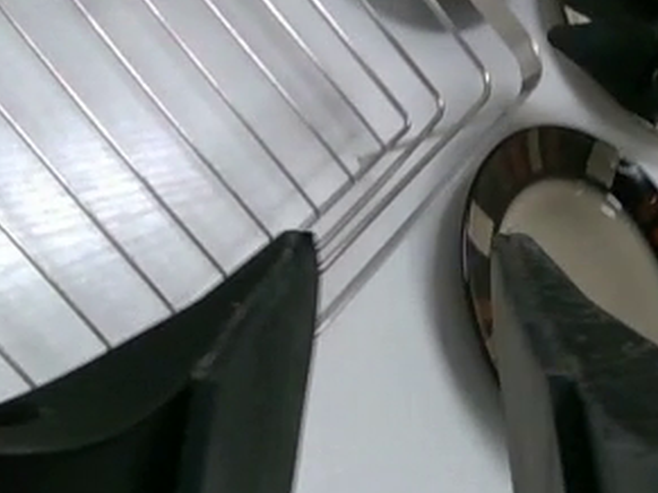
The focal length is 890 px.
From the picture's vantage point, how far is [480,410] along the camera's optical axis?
0.47 m

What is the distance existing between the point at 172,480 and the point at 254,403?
29 millimetres

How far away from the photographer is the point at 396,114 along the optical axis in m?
0.50

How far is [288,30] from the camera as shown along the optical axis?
0.47 metres

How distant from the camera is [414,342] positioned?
45.7cm

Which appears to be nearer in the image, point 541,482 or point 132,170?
point 541,482

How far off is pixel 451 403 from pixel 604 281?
0.15m

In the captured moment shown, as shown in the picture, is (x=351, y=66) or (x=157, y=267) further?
(x=351, y=66)

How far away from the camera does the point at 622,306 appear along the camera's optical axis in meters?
0.55

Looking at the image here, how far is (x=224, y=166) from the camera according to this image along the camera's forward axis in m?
0.42

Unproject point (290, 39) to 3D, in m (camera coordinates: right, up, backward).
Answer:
(-0.020, 0.111, -0.472)

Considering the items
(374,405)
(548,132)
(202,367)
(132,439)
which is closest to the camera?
(132,439)

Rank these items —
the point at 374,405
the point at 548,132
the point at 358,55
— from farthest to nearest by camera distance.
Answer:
the point at 548,132 > the point at 358,55 > the point at 374,405

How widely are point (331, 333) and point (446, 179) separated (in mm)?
119

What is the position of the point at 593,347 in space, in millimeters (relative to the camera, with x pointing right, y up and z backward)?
(28, -11, -91)

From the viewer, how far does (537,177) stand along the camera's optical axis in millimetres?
535

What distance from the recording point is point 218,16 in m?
0.45

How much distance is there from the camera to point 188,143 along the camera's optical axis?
412 millimetres

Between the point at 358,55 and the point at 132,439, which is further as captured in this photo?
the point at 358,55

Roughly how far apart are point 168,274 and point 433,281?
15.0 centimetres

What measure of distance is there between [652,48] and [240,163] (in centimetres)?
22.3

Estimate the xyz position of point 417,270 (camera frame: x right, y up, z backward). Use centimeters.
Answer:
(4.7, -1.2, -47.3)
